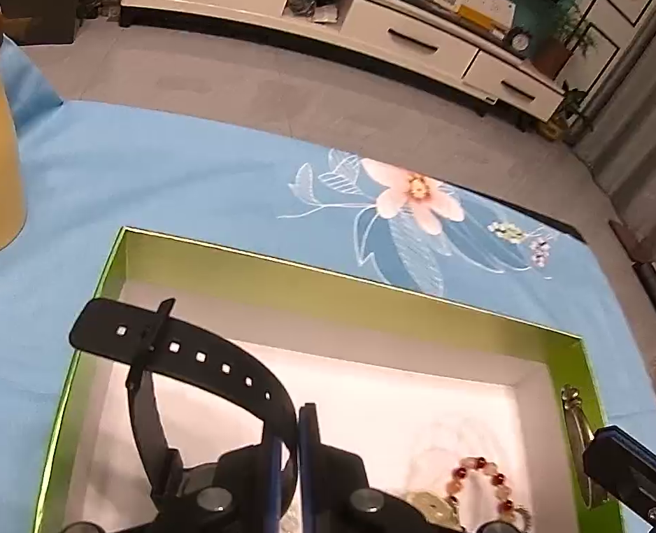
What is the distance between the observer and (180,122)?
0.33m

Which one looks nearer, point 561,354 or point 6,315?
point 6,315

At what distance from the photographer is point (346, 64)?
1.69 meters

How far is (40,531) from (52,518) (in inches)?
0.52

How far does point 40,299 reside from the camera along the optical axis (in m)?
0.20

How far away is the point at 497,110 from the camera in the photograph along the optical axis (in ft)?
6.72

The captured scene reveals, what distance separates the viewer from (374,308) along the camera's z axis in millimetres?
209

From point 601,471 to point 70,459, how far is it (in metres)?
0.20

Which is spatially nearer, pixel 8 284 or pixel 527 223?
pixel 8 284

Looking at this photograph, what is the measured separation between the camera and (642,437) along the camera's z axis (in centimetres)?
32.9

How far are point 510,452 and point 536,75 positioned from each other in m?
2.08

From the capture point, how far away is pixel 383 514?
7.3 cm

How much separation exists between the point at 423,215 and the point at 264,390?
30.9 cm

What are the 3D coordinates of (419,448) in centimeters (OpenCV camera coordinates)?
(5.6, 10.5, 23.3)

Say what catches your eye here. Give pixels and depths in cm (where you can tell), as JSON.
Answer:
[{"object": "blue flowered cloth", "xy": [175, 185], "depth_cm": 29.1}, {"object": "red bead bracelet", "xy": [487, 478]}, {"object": "green box", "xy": [77, 394], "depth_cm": 12.7}, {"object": "black watch", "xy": [182, 366], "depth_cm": 9.1}]

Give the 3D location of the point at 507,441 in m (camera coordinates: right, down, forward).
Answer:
(0.126, 0.116, 0.260)

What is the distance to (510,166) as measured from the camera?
5.699ft

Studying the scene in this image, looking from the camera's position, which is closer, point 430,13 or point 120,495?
point 120,495
